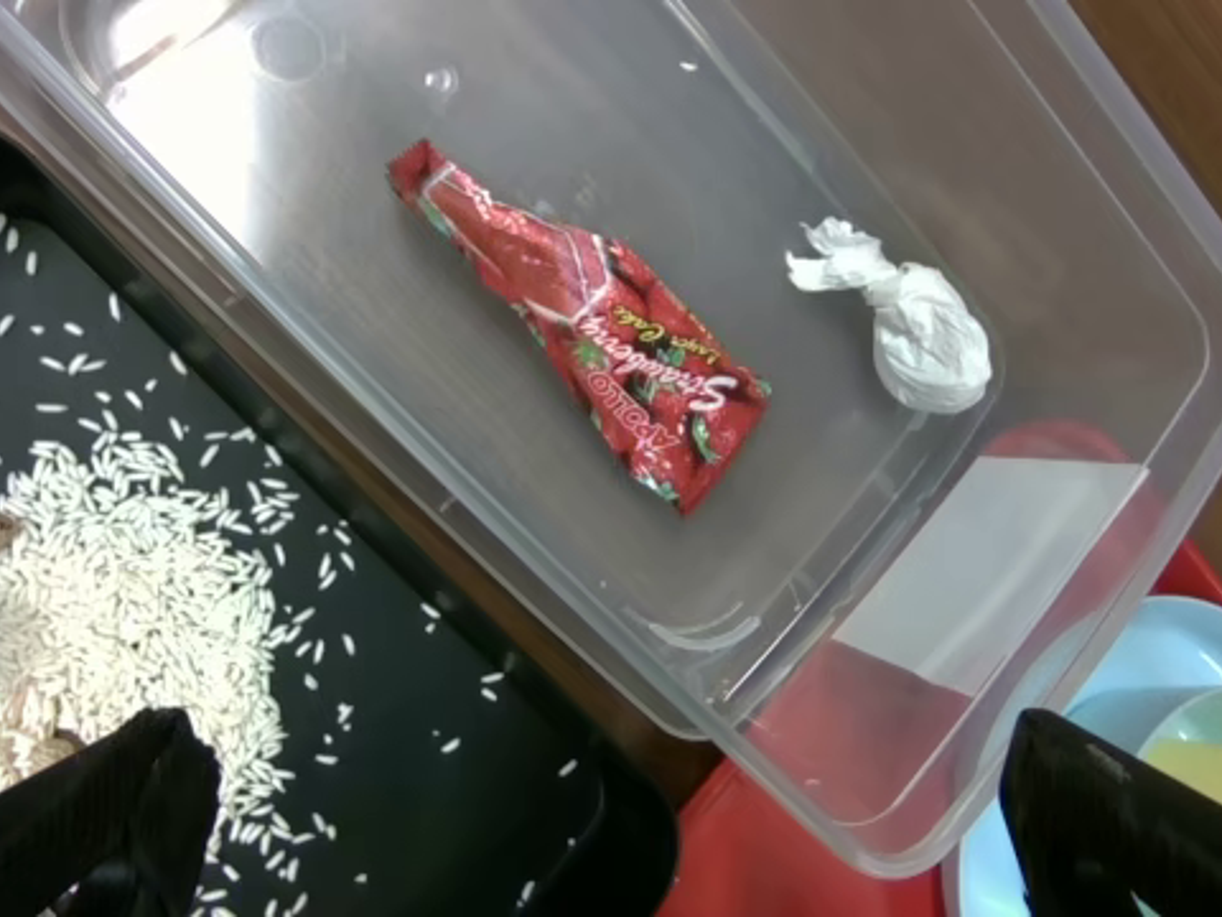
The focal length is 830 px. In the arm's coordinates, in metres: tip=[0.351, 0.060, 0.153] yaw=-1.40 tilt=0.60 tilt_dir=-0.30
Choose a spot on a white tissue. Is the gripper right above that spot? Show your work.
White tissue: at (933, 365)
Where the gripper would land: (447, 605)
Error right in the picture ~ 0.153 m
Error up in the picture ~ 0.078 m
Picture right, in the arm's axes = (cos(yaw), sin(yaw)) = (cos(-1.40), sin(-1.40)) = (0.170, -0.985)
Picture up, in the arm's axes = (-sin(yaw), cos(yaw)) = (0.985, 0.170)
Move = error right * picture right + error up * picture up = 0.153 * (0.170, -0.985) + 0.078 * (0.985, 0.170) = (0.103, -0.137) m
Goal = tip + move = (0.351, 0.060) + (0.103, -0.137) = (0.454, -0.077) m
Length of the move = sqrt(0.103**2 + (-0.137)**2) = 0.171 m
Lined up (within 0.02 m)? 0.171 >= 0.02, so no
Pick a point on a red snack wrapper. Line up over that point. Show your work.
Red snack wrapper: at (673, 398)
Where the gripper would land: (447, 605)
Error right in the picture ~ 0.067 m
Error up in the picture ~ 0.065 m
Picture right, in the arm's axes = (cos(yaw), sin(yaw)) = (cos(-1.40), sin(-1.40)) = (0.170, -0.985)
Picture up, in the arm's axes = (-sin(yaw), cos(yaw)) = (0.985, 0.170)
Move = error right * picture right + error up * picture up = 0.067 * (0.170, -0.985) + 0.065 * (0.985, 0.170) = (0.075, -0.055) m
Goal = tip + move = (0.351, 0.060) + (0.075, -0.055) = (0.426, 0.005) m
Length of the move = sqrt(0.075**2 + (-0.055)**2) = 0.093 m
Lined up already (within 0.02 m)? 0.093 >= 0.02, so no
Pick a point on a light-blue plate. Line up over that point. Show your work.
Light-blue plate: at (1187, 648)
Where the gripper would land: (447, 605)
Error right in the picture ~ 0.291 m
Error up in the picture ~ -0.023 m
Picture right, in the arm's axes = (cos(yaw), sin(yaw)) = (cos(-1.40), sin(-1.40)) = (0.170, -0.985)
Picture up, in the arm's axes = (-sin(yaw), cos(yaw)) = (0.985, 0.170)
Move = error right * picture right + error up * picture up = 0.291 * (0.170, -0.985) + (-0.023) * (0.985, 0.170) = (0.027, -0.291) m
Goal = tip + move = (0.351, 0.060) + (0.027, -0.291) = (0.378, -0.231) m
Length of the move = sqrt(0.027**2 + (-0.291)**2) = 0.292 m
Lined up already (within 0.02 m)? 0.292 >= 0.02, so no
